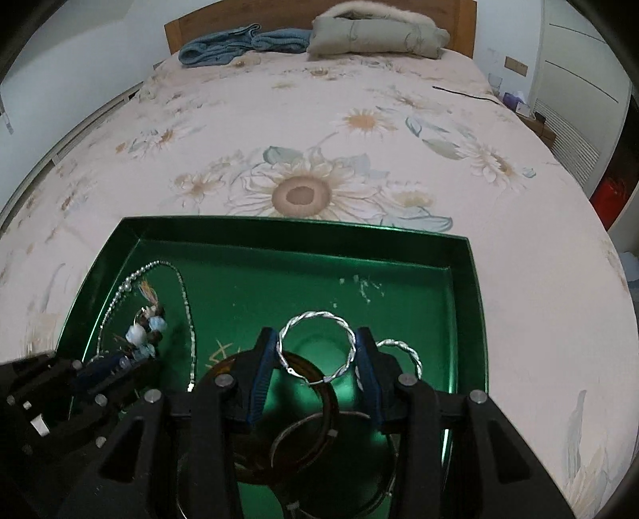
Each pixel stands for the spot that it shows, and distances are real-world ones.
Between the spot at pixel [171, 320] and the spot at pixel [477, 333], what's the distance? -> Roughly 7.8 inches
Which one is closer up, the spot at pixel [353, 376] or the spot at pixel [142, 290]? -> The spot at pixel [353, 376]
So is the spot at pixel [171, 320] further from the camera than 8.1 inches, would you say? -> No
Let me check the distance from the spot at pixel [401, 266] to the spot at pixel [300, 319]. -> Roughly 3.1 inches
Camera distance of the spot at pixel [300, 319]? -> Roughly 5.4 inches
